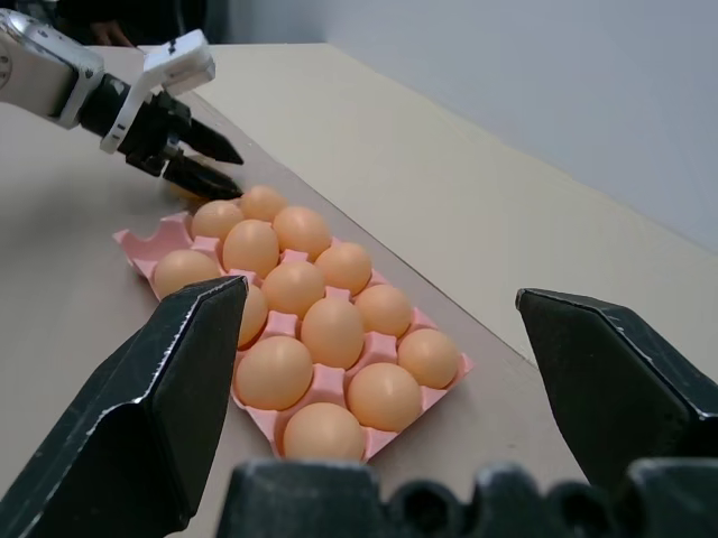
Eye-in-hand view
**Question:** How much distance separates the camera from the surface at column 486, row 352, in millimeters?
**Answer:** The camera is 338 mm from the surface at column 486, row 352.

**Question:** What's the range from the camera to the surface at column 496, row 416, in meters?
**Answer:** 0.294 m.

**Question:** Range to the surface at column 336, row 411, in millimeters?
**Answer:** It's roughly 225 mm from the lens.

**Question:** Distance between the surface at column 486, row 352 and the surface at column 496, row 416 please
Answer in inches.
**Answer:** Around 2.2 in, point to point.

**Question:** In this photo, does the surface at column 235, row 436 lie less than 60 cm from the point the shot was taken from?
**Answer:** Yep.

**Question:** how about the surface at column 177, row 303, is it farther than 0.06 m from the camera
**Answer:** Yep.

